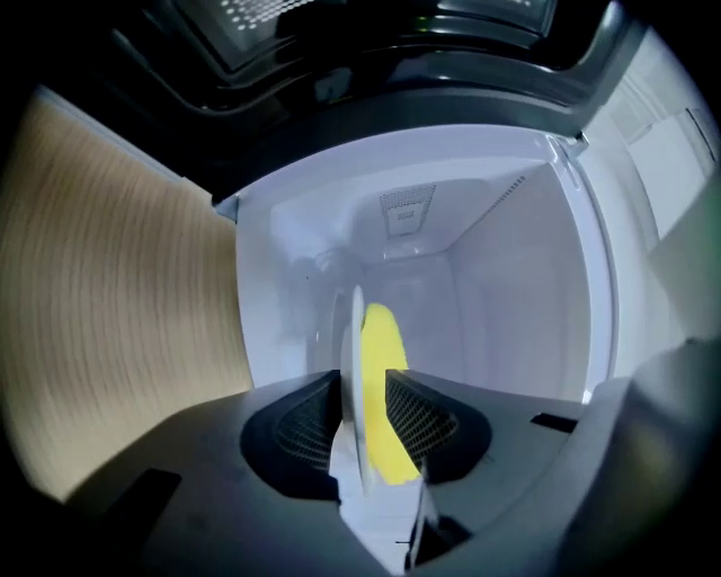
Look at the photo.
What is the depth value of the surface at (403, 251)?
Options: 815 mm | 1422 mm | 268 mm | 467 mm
268 mm
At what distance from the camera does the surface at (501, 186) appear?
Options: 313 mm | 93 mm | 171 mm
93 mm
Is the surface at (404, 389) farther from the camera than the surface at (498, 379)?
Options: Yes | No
No
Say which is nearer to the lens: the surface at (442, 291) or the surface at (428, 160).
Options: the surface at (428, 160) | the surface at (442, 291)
the surface at (428, 160)
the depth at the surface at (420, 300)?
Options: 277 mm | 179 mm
277 mm
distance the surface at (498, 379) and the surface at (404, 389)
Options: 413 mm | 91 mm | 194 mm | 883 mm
194 mm
